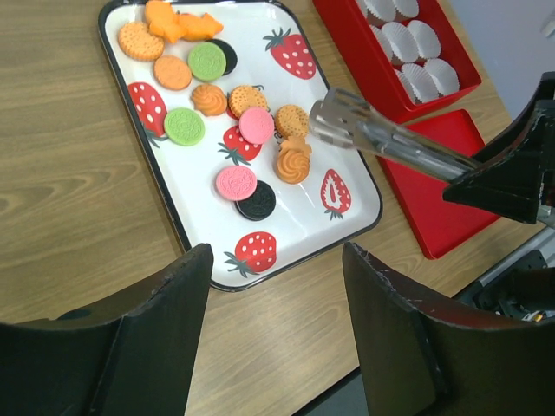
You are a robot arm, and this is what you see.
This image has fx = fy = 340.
Question: For this image, is the spot at pixel column 55, row 344 less than 3 cm away from the camera? Return a boolean.
Answer: false

Question: Can you measure the spot at pixel column 58, row 196 to the spot at pixel column 316, row 260? No need to be exact. Tell me briefly.
Answer: I get 28 cm.

Question: What is the depth value of the spot at pixel column 464, row 94? No need to be exact. Tell me briefly.
Answer: I'd say 54 cm.

Question: How much is the distance from the spot at pixel column 55, row 344 to the spot at pixel column 464, row 94? No need to be exact. Tell me briefly.
Answer: Looks like 63 cm.

Question: What is the distance between the camera and the spot at pixel column 150, row 269? No need to be exact. Tell me briefly.
Answer: Approximately 33 cm.

Question: How far does the camera sit from the spot at pixel column 58, row 196? No need to be exact. Tell me briefly.
Answer: It's about 31 cm away.

Question: The spot at pixel column 468, row 185 is how far from the camera? No need to be exact. Tell me briefly.
Answer: 31 cm or so.

Question: I want to know how far the spot at pixel column 316, row 260 is from the camera. No need to be exact. Tell me briefly.
Answer: It's 41 cm away.

